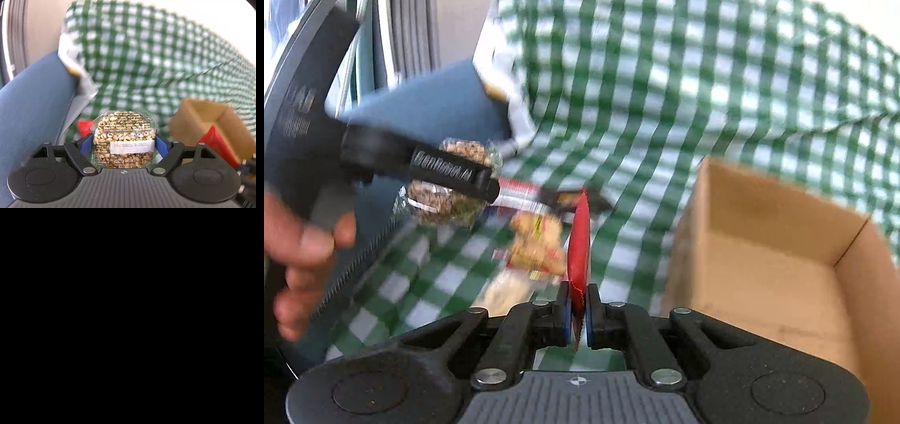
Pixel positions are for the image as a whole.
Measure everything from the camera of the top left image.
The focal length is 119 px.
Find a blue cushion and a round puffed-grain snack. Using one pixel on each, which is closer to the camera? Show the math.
Blue cushion: at (32, 104), depth ~ 18.2 cm
Round puffed-grain snack: at (123, 128), depth ~ 12.4 cm
Comparison: 12.4 < 18.2
Closer: round puffed-grain snack
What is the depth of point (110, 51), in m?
0.443
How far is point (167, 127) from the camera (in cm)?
41.0
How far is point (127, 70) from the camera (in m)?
0.497
